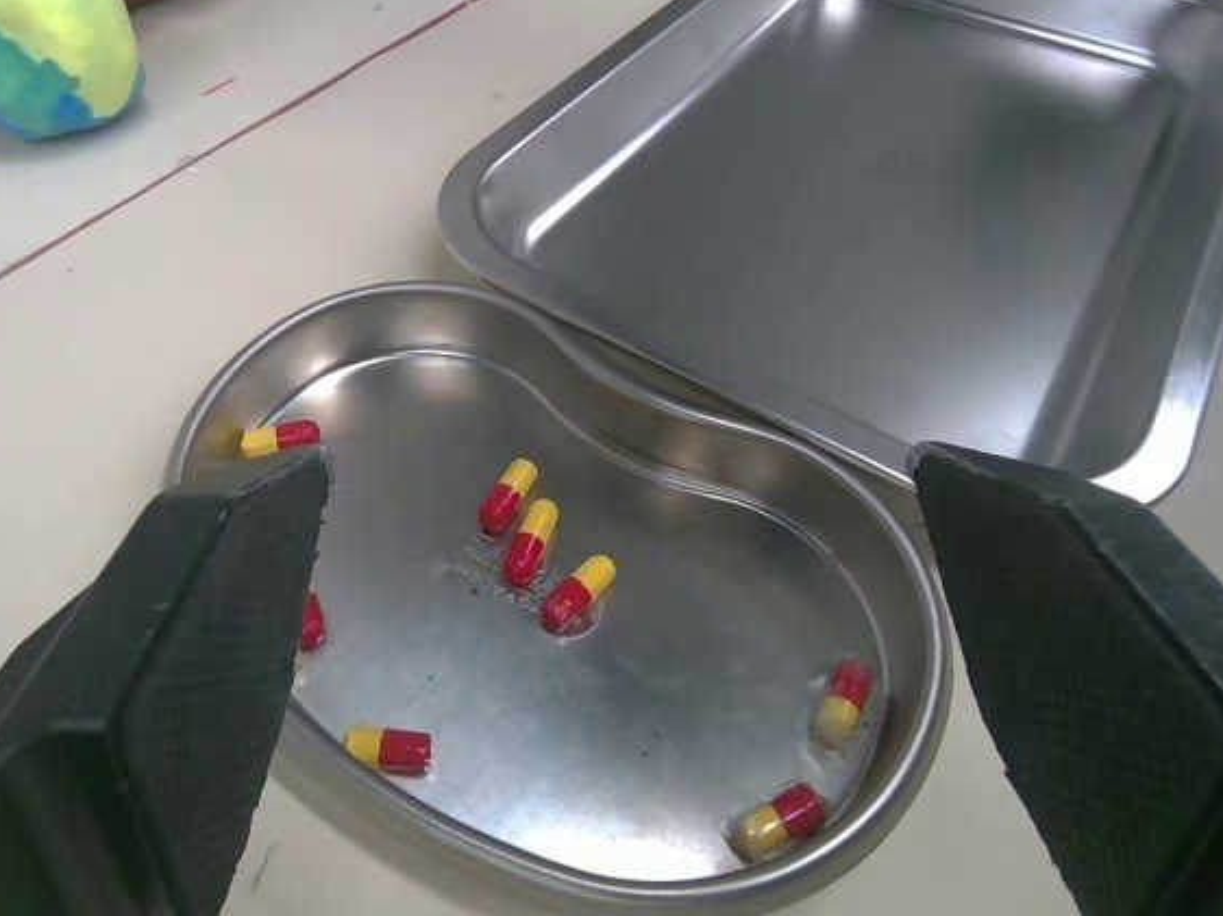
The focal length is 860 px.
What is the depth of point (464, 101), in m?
0.329
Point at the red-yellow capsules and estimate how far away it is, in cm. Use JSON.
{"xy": [538, 531], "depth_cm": 20.3}
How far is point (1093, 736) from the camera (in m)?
0.069
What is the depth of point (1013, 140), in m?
0.318
